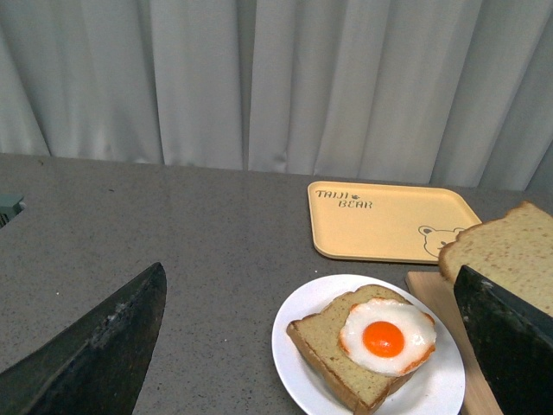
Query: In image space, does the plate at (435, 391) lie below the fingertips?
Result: Yes.
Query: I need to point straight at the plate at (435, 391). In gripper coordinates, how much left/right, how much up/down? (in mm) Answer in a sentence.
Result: In the end effector's frame, pointing the fingers straight at the plate at (435, 391) calls for a shift of 147 mm to the right and 250 mm down.
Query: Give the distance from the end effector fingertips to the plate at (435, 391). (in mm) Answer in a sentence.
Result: The plate at (435, 391) is located 316 mm from the end effector's fingertips.
